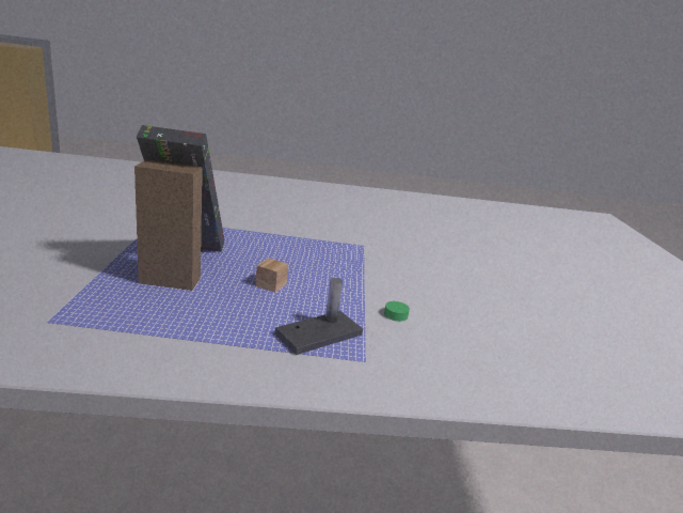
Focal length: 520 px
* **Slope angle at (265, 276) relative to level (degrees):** 90
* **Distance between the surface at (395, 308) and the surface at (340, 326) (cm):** 9.8
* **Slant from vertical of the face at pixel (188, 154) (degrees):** 31
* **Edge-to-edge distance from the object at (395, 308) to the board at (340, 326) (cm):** 6.2
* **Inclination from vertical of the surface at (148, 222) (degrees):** 0
